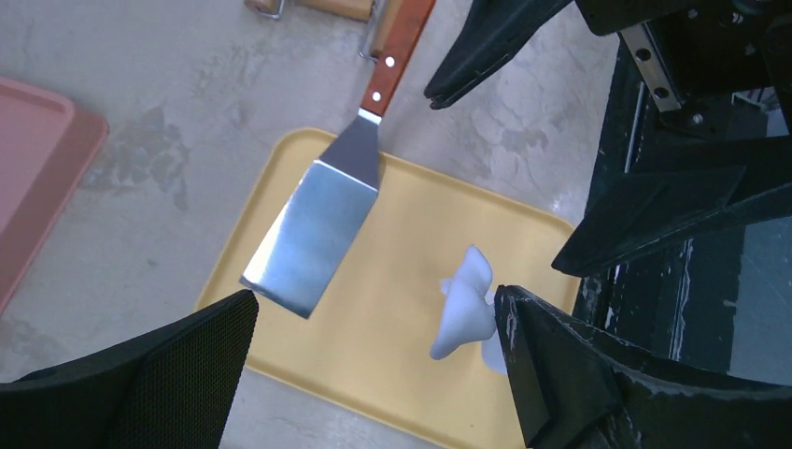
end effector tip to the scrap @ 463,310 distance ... 3 centimeters
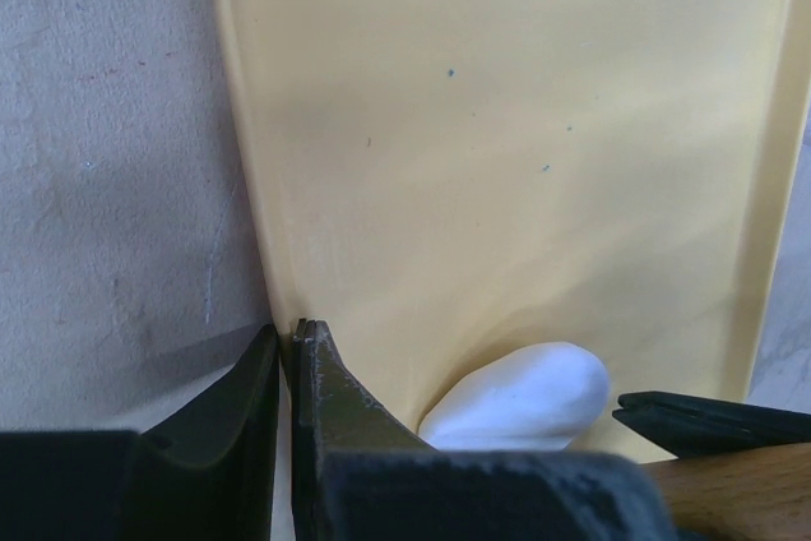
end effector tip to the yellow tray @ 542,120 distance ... 10 centimeters
